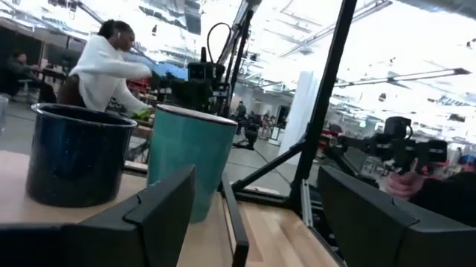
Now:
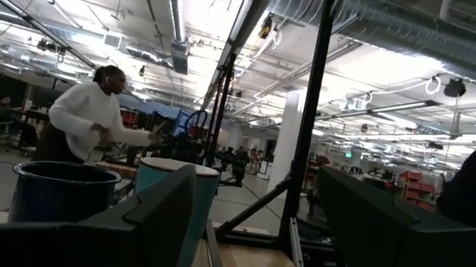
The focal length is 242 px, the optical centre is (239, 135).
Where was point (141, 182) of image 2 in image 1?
[159, 128]
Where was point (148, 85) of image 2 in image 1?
[161, 46]
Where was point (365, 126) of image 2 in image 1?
[384, 95]
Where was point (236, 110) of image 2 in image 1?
[249, 74]
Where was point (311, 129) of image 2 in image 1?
[330, 91]
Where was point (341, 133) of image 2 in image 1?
[357, 102]
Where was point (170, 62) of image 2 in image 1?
[183, 21]
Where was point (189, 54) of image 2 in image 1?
[203, 12]
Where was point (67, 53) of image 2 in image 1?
[78, 9]
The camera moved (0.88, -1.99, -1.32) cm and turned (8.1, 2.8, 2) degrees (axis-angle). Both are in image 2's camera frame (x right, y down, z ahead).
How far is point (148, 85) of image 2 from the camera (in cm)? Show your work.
In image 1: (161, 46)
Lens distortion: small
With the camera's turn undone = (161, 46) rotated by (-8.1, -2.8, -2) degrees = (149, 85)
Disparity in x = 149 - 148 = 1 px, too small to triangulate
Depth by eye ≈ 533.6 cm
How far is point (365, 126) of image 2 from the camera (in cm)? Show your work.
In image 1: (384, 95)
Lens distortion: small
With the camera's turn undone = (384, 95) rotated by (-8.1, -2.8, -2) degrees = (366, 126)
Disparity in x = 366 - 365 = 1 px, too small to triangulate
Depth by eye ≈ 522.3 cm
